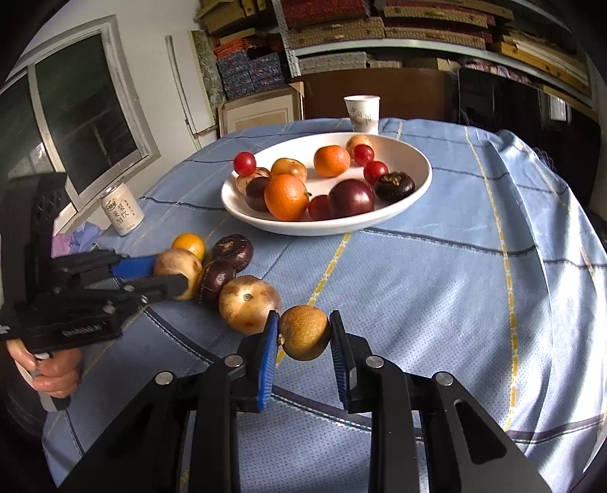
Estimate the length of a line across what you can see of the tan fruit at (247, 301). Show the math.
Actual size: about 3.9 cm
Endpoints: (228, 325), (265, 282)
Size in the image = sqrt((265 - 228)^2 + (325 - 282)^2) = 57 px
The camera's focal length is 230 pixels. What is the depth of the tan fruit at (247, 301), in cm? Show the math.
Depth = focal length * actual size / size in the image = 230 * 3.9 / 57 = 15.7 cm
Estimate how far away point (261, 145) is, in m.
0.488
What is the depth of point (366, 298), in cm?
16.5
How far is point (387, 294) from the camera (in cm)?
16.3
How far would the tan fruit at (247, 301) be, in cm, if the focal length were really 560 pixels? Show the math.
Depth = focal length * actual size / size in the image = 560 * 3.9 / 57 = 38.3 cm
